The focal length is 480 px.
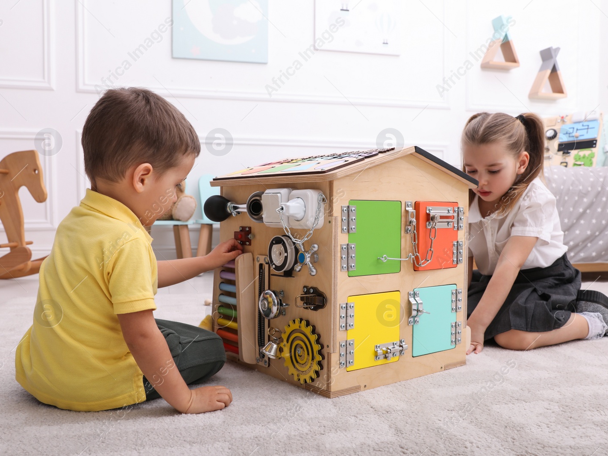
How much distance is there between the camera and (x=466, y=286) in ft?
3.30

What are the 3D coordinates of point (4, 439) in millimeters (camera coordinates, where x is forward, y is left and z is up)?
(646, 404, -286)

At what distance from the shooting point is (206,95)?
2.50 meters

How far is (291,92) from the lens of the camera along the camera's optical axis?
2.63 m

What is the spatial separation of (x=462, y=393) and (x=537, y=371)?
0.23 m

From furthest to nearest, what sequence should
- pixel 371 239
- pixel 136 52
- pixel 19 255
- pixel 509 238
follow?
pixel 136 52 → pixel 19 255 → pixel 509 238 → pixel 371 239

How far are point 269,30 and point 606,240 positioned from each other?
1.93 meters

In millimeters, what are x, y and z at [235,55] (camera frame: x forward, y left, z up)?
(2526, 361, 911)

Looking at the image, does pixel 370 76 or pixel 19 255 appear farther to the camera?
pixel 370 76

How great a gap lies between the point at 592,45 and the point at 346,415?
133 inches

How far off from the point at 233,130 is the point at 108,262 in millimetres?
1963

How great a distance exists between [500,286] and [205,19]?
2.06m

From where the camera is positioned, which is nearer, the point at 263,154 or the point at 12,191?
the point at 12,191

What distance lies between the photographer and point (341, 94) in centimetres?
269

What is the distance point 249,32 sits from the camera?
8.31 feet

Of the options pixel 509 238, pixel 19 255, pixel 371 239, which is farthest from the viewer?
pixel 19 255

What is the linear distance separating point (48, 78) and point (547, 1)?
297cm

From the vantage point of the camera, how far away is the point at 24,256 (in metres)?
2.00

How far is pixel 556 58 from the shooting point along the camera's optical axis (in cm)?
297

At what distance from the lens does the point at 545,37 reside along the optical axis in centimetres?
305

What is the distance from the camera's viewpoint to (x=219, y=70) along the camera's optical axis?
8.27 feet

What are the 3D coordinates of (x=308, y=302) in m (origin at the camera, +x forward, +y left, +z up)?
(0.83, -0.01, -0.13)

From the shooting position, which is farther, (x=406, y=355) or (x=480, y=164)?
(x=480, y=164)
